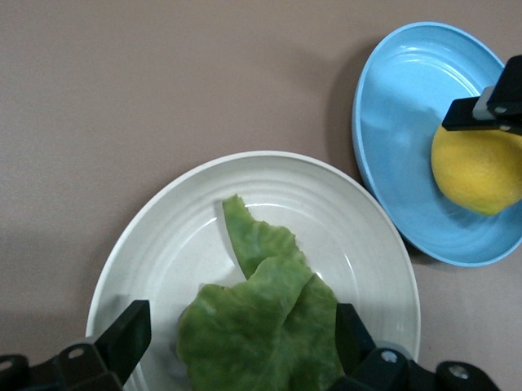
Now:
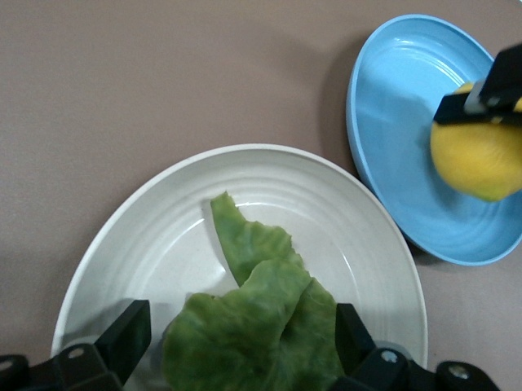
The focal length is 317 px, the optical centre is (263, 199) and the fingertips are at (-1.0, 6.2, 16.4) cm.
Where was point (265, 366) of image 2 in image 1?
[268, 351]
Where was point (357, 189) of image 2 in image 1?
[359, 193]
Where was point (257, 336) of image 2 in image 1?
[261, 324]
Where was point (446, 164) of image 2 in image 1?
[445, 181]
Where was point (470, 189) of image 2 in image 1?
[467, 205]
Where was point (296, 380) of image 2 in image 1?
[296, 364]
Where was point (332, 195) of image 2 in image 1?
[335, 197]
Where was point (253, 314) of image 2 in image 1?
[258, 304]
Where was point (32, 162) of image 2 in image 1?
[67, 165]
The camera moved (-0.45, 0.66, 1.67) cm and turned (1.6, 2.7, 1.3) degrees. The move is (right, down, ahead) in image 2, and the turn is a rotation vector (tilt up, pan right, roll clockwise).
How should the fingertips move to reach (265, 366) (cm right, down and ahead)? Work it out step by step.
Match in image 1: (268, 351)
Lens distortion: small
Corrected for the turn = (268, 351) rotated by (-1.6, -2.7, -1.3) degrees = (257, 362)
Disparity in x = 257 - 265 = -8 px, too small to triangulate
Estimated depth ≈ 15.6 cm
Right of the camera = (x - centre x) · depth / focal length = (265 - 263) · 15.6 / 317 = 0.1 cm
Down from the camera = (y - centre y) · depth / focal length = (366 - 199) · 15.6 / 317 = 8.2 cm
From the fingertips = (right, down, depth) - fingertips = (0.1, 8.2, 15.6) - (-1.0, 6.2, 16.4) = (1.1, 2.0, -0.8) cm
Between the fingers? no
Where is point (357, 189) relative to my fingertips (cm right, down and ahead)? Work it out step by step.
Match in image 1: (359, 193)
Lens distortion: small
Corrected for the turn = (359, 193) rotated by (-1.6, -2.7, -1.3) degrees = (343, 200)
Disparity in x = 343 - 357 = -14 px
Pixels from centre = 343 - 263 = 80 px
Depth = (focal length · move right - pixels from centre · move ahead) / disparity = (317 · (-0.45) - 80 · 1.67) / (-14) = (-142.65 - 133.6) / (-14) = -276.25 / (-14) = 19.7 cm
Right of the camera = (x - centre x) · depth / focal length = (357 - 263) · 19.7 / 317 = 5.8 cm
Down from the camera = (y - centre y) · depth / focal length = (189 - 199) · 19.7 / 317 = -0.6 cm
From the fingertips = (right, down, depth) - fingertips = (5.8, -0.6, 19.7) - (-1.0, 6.2, 16.4) = (6.8, -6.8, 3.3) cm
Between the fingers? no
